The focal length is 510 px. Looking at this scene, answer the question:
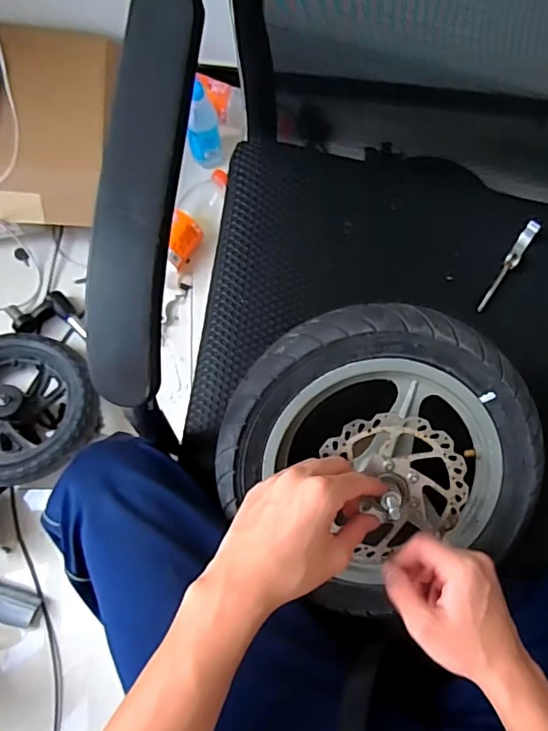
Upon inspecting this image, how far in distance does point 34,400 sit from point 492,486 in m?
0.79

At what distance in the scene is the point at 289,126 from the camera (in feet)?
3.70

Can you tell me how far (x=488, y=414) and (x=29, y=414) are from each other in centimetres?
79.4

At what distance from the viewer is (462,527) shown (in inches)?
17.55

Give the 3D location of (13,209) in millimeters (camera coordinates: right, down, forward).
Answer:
(-412, -236, 1016)

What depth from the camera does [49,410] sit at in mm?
982

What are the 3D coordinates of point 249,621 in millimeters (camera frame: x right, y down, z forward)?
(-14, 161, 303)

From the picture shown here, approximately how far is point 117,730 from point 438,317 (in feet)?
1.18

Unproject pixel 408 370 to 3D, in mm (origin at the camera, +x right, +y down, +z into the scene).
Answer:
(119, 9, 433)

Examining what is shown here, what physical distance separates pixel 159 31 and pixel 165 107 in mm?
49

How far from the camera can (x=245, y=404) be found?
43.9 centimetres

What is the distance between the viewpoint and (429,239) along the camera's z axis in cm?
58.5

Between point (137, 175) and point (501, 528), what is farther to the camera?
point (501, 528)

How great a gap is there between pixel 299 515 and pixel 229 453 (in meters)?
0.13

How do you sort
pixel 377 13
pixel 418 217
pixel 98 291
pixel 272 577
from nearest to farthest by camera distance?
pixel 272 577
pixel 98 291
pixel 377 13
pixel 418 217

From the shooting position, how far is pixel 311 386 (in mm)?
437

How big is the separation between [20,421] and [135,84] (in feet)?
2.34

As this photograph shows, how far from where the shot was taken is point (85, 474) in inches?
17.86

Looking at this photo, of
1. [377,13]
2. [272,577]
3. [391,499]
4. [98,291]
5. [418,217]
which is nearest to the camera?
[272,577]

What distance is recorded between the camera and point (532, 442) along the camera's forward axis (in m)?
0.42

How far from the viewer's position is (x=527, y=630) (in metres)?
0.44

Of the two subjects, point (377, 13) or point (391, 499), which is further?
point (377, 13)

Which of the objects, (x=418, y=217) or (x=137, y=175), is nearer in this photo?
(x=137, y=175)
